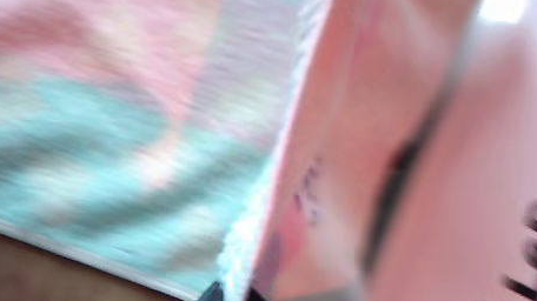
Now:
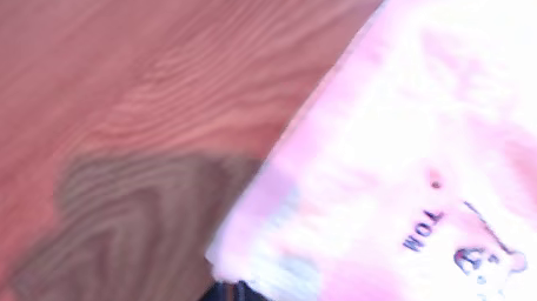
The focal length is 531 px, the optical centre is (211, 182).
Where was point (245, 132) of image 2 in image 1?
out of view
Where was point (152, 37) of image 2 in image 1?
out of view
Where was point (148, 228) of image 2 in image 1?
out of view
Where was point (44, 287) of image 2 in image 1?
out of view
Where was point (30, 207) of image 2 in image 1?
out of view
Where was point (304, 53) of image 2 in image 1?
out of view
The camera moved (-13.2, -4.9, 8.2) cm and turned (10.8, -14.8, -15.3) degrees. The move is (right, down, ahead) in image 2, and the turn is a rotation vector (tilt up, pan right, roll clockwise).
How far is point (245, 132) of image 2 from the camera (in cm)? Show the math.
Same point in image 1: out of view, so can't triangulate
Depth by eye ≈ 22.2 cm
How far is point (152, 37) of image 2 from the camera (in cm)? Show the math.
Same point in image 1: out of view, so can't triangulate
Depth by eye ≈ 24.0 cm
